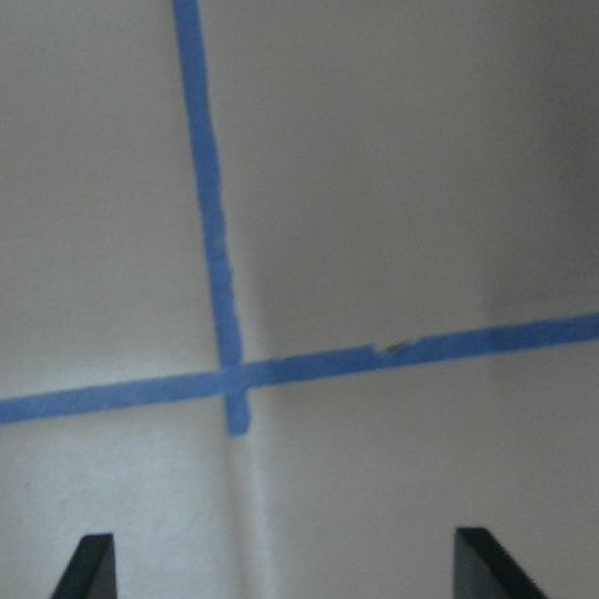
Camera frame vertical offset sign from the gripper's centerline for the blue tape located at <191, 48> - up
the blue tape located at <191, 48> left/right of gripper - left
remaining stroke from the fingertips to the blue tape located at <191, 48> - 0.100 metres
